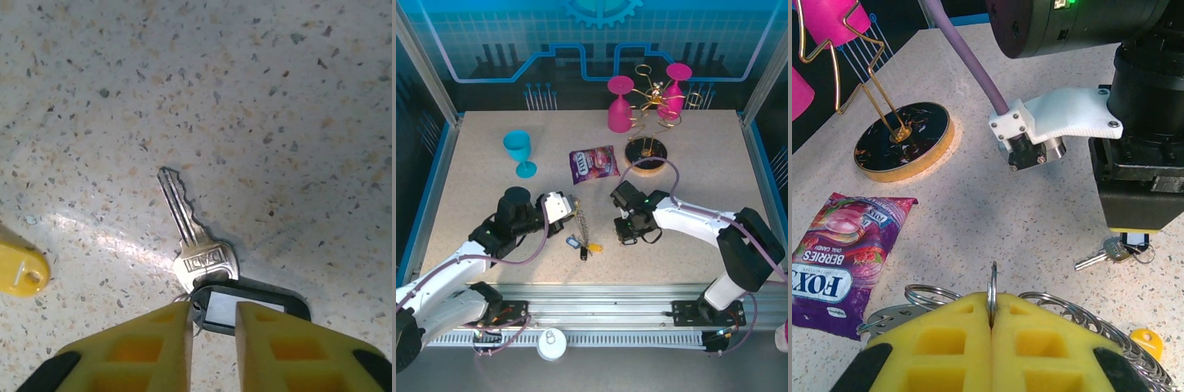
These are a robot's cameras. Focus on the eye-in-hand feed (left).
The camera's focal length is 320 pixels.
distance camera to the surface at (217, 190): 4.7 inches
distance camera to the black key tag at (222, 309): 5.1 inches
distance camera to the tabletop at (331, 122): 4.3 inches
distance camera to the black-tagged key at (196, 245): 5.0 inches
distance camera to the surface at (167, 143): 4.7 inches
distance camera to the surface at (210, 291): 5.0 inches
